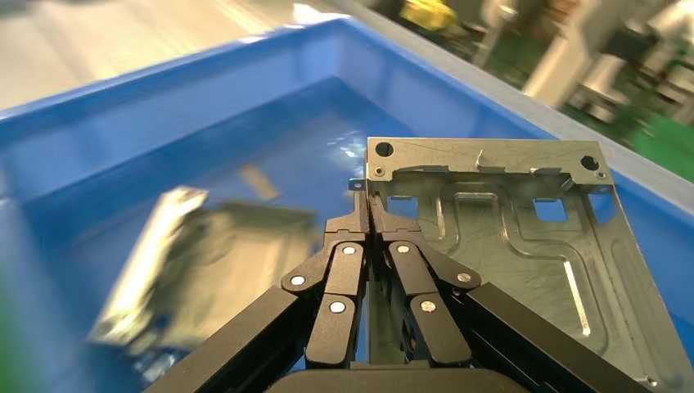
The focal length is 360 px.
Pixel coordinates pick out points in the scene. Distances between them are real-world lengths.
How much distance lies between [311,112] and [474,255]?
263 millimetres

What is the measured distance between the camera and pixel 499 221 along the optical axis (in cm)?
17.1

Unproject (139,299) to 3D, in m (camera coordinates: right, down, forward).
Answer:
(-0.124, 0.058, 0.209)

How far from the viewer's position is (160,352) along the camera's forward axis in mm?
209

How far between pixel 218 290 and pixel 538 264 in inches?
7.69

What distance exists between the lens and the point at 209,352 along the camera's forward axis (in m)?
0.078

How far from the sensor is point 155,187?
293 millimetres

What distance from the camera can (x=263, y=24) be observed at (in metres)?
0.491

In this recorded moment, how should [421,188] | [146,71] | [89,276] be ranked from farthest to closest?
[146,71] > [89,276] > [421,188]

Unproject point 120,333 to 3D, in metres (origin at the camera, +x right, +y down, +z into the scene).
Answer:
(-0.128, 0.074, 0.198)

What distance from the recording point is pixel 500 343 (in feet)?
0.293

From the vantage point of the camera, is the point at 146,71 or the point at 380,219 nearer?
the point at 380,219

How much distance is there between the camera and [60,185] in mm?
275

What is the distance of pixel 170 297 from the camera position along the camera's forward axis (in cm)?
23.1

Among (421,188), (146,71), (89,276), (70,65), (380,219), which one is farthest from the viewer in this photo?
(70,65)

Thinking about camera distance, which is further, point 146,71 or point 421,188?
point 146,71

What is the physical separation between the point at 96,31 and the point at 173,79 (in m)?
0.259

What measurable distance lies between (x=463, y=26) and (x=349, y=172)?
92.47 inches

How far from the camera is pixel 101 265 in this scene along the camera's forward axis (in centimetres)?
24.3

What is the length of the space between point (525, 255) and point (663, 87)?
2.313 metres

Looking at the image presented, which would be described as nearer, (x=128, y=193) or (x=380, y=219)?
(x=380, y=219)

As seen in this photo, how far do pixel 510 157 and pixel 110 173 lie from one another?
302 mm

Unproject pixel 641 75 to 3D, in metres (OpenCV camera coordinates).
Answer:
(1.512, -0.646, 1.830)
